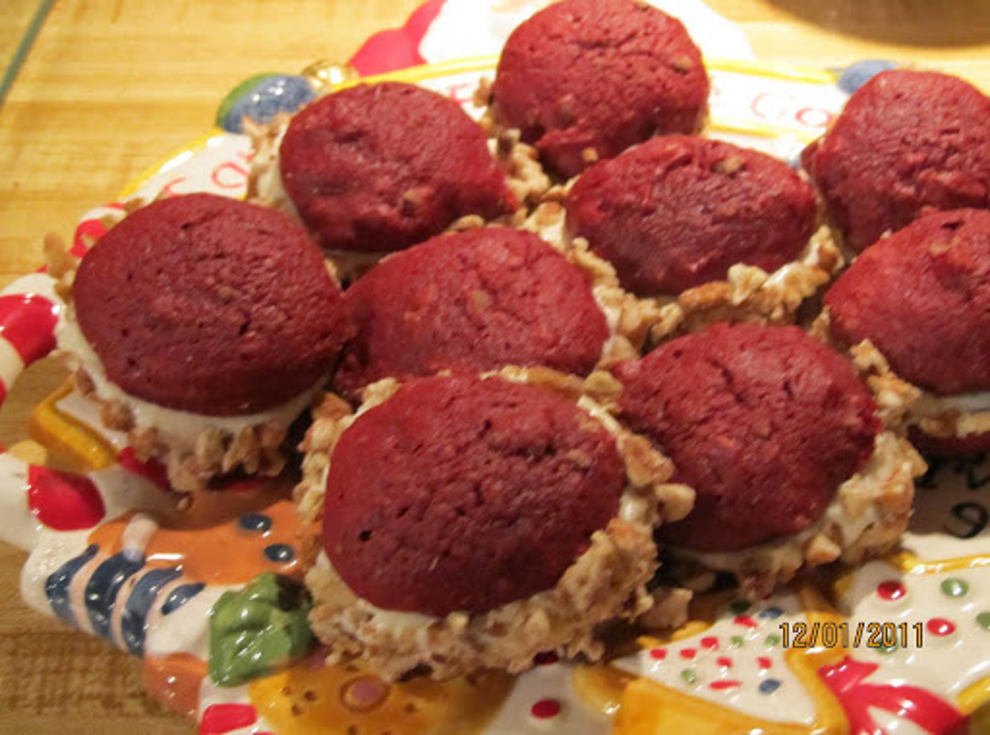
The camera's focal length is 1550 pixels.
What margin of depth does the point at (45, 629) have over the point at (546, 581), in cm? That's about 6.1 cm.
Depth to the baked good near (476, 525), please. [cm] The depth is 29.6 cm.
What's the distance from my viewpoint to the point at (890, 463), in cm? The camera is 32.8 cm from the point at (890, 463).
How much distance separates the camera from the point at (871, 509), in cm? Its depth is about 32.3 cm.
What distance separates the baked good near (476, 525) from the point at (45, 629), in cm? 12.3 cm
